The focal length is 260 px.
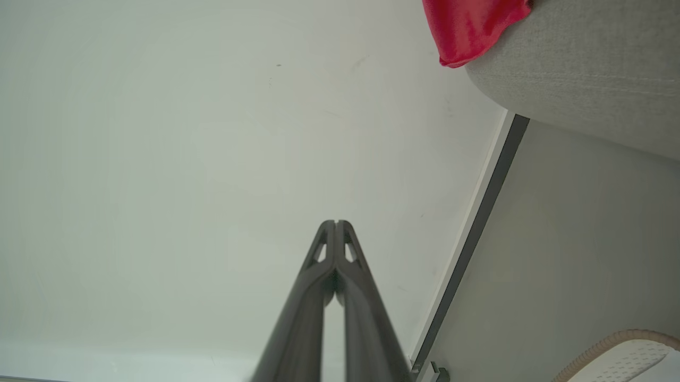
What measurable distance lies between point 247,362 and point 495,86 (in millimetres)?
1160

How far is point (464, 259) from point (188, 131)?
0.836 meters

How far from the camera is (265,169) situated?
2.095 feet

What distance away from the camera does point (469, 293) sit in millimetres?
807

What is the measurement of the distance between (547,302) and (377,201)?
43.3 centimetres

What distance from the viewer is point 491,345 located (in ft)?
2.261

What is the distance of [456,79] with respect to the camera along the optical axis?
56.2cm

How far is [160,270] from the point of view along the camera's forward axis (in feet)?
2.540

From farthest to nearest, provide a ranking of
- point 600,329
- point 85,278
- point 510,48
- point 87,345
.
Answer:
point 87,345
point 85,278
point 600,329
point 510,48

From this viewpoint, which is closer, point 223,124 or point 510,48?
point 510,48

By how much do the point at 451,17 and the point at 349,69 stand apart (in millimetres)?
312

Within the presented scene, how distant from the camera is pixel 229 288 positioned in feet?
2.695

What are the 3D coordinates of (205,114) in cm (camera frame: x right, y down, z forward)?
(-29.5, -21.5, 57.1)

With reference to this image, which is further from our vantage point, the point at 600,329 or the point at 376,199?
the point at 376,199

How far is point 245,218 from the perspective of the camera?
0.704 m

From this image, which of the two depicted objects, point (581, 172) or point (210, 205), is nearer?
point (581, 172)

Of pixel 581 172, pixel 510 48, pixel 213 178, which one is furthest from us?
pixel 213 178

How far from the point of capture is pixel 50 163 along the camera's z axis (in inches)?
23.54

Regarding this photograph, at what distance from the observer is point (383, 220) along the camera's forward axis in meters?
0.729

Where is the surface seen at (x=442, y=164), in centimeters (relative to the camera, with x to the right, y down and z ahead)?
(26.1, -12.1, 65.7)

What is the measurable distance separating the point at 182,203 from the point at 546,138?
0.885 metres

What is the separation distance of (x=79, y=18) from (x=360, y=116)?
0.590 m

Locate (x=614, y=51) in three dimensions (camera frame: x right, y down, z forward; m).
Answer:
(0.169, -0.099, 0.146)
